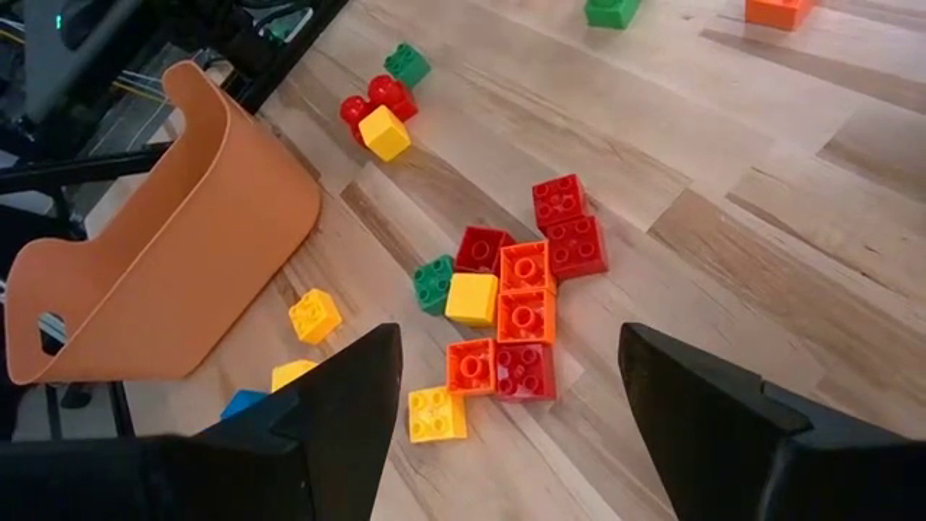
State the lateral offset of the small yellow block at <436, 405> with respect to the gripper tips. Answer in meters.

left 0.034

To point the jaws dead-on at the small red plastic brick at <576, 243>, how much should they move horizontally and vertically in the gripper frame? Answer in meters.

right 0.054 / down 0.038

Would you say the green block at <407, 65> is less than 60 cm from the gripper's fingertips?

Yes.

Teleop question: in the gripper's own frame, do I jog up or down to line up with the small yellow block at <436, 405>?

down

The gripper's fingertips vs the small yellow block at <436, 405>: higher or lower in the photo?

Higher.

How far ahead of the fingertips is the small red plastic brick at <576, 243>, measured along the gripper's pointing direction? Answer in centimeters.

18.4

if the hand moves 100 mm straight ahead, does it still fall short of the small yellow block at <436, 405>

Yes.

